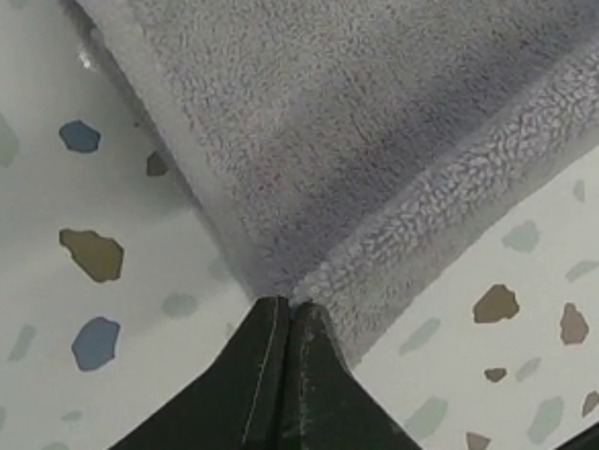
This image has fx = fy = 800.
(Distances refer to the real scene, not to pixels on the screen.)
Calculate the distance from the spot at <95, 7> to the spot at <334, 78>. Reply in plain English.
Just about 55 mm.
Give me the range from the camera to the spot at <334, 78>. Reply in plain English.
I'd estimate 182 mm.
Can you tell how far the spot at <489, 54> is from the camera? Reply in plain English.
I'd estimate 184 mm.
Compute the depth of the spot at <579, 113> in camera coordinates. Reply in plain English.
It's roughly 176 mm from the lens.
